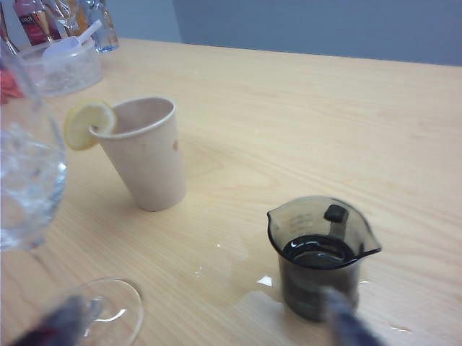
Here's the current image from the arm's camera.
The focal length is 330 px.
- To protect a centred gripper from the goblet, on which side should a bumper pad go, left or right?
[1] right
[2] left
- 2
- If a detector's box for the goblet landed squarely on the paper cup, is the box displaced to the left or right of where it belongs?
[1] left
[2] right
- 2
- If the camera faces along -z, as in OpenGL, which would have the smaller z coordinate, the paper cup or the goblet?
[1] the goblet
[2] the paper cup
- 2
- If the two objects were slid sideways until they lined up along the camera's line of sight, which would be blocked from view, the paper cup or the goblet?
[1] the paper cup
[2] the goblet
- 1
